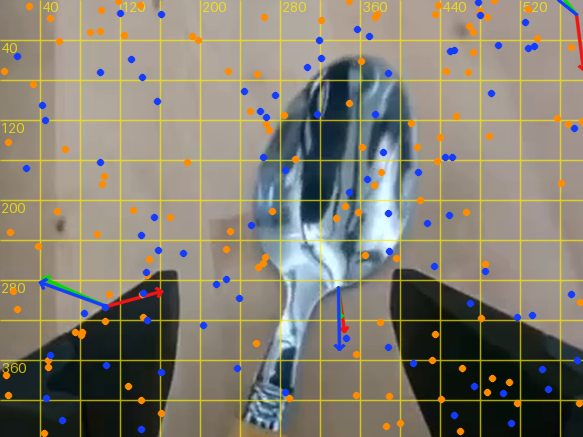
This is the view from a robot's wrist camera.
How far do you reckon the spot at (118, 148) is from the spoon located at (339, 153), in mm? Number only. 68
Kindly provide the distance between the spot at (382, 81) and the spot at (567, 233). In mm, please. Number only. 63
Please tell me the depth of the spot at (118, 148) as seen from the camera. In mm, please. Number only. 154
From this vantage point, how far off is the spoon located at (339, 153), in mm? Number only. 134
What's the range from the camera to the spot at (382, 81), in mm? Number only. 137
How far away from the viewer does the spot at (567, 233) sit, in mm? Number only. 144
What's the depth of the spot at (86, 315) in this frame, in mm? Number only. 138
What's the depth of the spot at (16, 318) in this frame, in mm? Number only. 138
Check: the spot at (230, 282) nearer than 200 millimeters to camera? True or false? True.
